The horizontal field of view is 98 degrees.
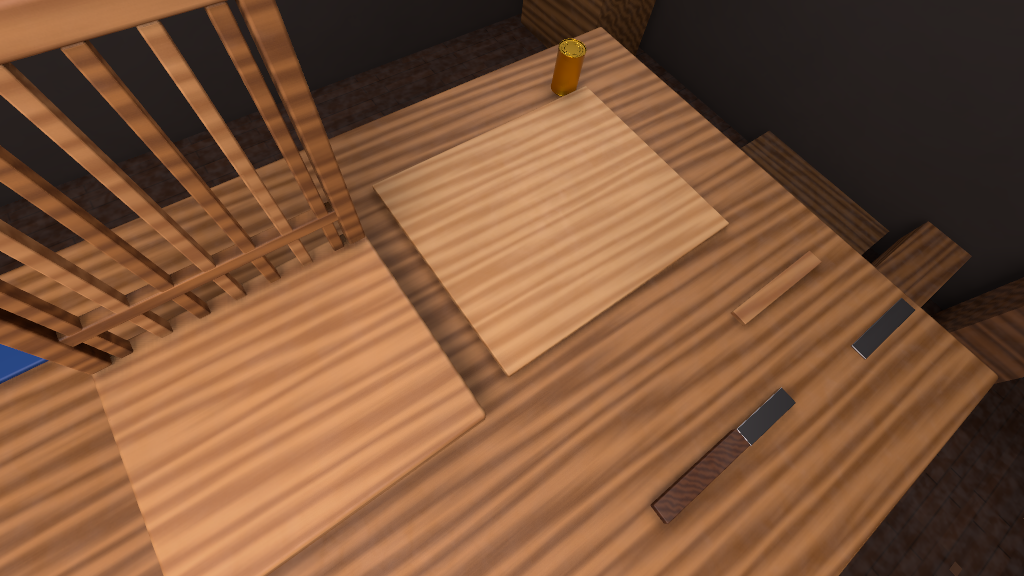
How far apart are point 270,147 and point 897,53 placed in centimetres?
267.2

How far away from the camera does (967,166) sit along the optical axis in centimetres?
170.9

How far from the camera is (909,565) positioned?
1.551 meters

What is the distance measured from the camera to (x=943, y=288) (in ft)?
6.519

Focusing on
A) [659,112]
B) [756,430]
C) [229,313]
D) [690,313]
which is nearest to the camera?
[229,313]

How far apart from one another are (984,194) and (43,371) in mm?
2900

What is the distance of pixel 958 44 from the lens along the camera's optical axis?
1563mm

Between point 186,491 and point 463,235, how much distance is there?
0.691 meters

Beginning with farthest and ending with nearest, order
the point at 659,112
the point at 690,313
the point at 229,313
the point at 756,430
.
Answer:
the point at 659,112 > the point at 690,313 > the point at 756,430 > the point at 229,313

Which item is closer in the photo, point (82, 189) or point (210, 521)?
point (210, 521)

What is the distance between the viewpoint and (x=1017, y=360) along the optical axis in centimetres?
150.6

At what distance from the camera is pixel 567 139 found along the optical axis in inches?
47.68

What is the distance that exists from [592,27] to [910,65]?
4.347 ft

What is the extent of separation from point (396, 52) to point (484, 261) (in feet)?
6.321

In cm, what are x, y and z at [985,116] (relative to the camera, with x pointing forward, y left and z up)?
(159.8, -170.6, 61.8)

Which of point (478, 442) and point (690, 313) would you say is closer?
point (478, 442)

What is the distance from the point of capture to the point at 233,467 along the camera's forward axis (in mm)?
716

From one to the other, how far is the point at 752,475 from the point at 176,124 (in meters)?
2.554

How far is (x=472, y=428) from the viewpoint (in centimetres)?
79.8

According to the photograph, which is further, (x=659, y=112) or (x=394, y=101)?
(x=394, y=101)

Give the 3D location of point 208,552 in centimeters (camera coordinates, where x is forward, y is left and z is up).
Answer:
(66.4, 45.4, -39.6)

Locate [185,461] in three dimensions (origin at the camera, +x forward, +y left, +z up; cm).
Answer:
(71.4, 52.5, -27.9)

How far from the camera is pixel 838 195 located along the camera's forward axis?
6.704 feet
